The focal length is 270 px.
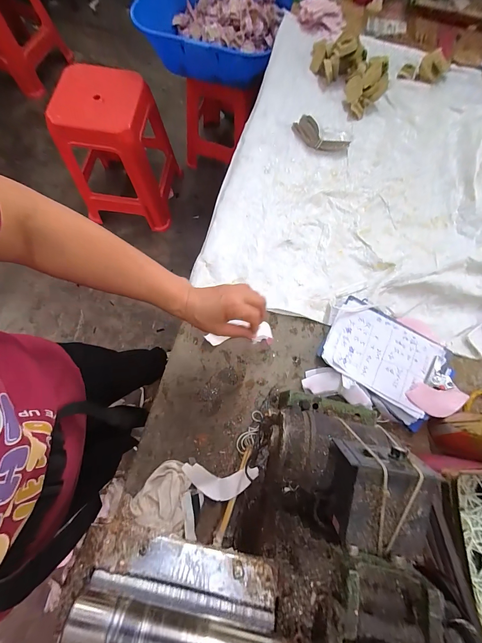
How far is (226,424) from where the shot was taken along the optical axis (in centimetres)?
48.7

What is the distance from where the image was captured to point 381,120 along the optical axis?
0.727 meters

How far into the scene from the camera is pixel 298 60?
78.3 cm

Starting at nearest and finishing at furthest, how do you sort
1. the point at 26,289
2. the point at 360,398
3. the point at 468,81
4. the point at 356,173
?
the point at 360,398 → the point at 356,173 → the point at 468,81 → the point at 26,289

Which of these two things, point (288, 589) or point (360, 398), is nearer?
point (288, 589)

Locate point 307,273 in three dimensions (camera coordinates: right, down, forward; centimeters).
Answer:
(14.1, -10.2, 58.0)

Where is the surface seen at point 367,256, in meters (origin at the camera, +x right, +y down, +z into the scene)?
(0.277, -0.142, 0.595)

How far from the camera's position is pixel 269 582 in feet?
0.823

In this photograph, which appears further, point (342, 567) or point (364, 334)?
point (364, 334)

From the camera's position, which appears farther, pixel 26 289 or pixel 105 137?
pixel 26 289

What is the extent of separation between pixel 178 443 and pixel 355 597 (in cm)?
31.8

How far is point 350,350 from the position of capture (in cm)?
51.5

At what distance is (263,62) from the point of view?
3.011ft

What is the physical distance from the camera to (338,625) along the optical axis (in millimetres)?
214

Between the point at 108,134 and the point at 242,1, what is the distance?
63.6 centimetres

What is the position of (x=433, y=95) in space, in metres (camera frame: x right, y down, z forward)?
(0.528, -0.619, 0.746)

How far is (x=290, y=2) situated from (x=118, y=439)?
4.725 ft

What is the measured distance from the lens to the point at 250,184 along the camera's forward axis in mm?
634

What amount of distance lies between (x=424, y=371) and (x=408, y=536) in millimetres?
315

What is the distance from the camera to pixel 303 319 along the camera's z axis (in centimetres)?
55.3

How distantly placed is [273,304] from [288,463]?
0.982ft

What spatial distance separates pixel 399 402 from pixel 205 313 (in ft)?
1.266

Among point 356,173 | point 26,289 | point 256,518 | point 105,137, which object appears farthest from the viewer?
point 26,289
